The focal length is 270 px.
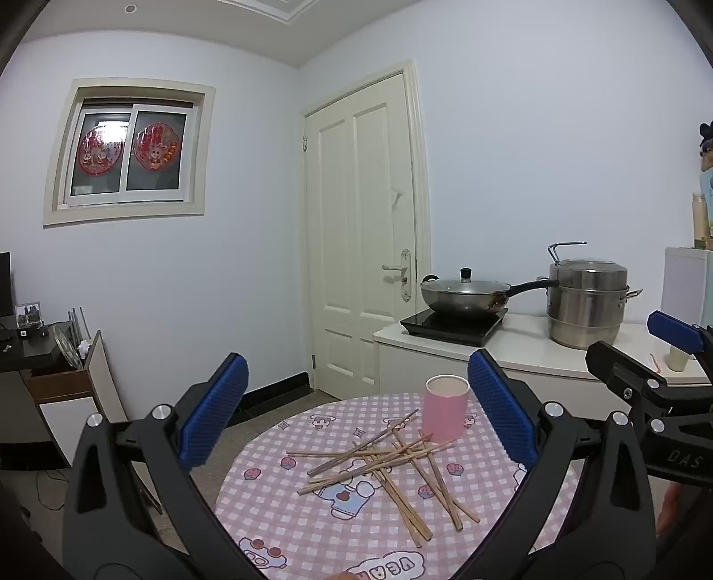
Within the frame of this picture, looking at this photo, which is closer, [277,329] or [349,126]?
[349,126]

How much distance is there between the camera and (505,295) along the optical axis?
2.466 feet

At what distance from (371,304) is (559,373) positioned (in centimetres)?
109.8

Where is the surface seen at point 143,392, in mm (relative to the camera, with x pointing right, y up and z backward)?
(-1224, -668, -1099)

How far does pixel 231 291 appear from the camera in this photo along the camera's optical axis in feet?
5.070

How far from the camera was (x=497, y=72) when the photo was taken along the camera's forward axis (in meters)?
0.872

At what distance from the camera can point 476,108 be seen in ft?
3.236

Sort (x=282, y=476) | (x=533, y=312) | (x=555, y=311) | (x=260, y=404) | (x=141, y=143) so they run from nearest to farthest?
(x=282, y=476)
(x=555, y=311)
(x=533, y=312)
(x=141, y=143)
(x=260, y=404)

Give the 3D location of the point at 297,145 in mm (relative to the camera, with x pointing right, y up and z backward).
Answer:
(-450, 938, -1806)

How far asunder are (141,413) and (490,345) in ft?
5.844

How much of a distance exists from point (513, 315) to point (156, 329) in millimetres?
1753

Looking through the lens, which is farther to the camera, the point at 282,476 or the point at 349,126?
the point at 349,126

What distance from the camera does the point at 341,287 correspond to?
165.9 cm

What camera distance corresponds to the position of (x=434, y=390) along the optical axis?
0.468 m

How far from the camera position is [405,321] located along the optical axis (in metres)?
0.838

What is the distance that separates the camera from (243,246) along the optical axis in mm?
1601

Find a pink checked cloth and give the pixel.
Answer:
(312, 527)

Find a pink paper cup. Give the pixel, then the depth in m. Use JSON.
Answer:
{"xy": [446, 408], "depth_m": 0.405}

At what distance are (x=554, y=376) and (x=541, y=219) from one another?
2.111ft
